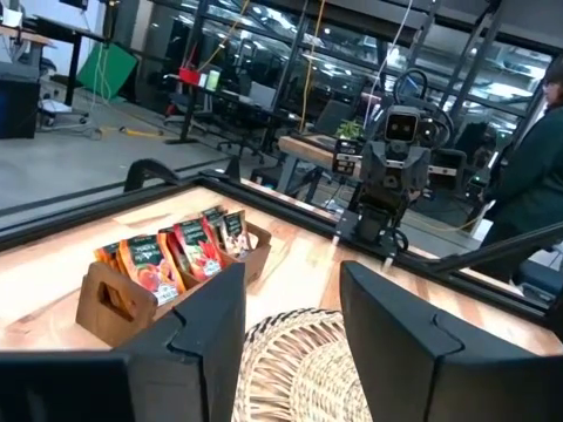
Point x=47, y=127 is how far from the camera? about 350.0 cm
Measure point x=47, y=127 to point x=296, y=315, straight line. about 390.8 cm
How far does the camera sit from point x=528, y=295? about 75.3 cm
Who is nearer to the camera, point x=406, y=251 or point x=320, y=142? point x=406, y=251
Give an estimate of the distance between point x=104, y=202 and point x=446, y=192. about 49.5 cm
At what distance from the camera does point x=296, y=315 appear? about 44.3 cm
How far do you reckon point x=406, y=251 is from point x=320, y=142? about 148.6 cm
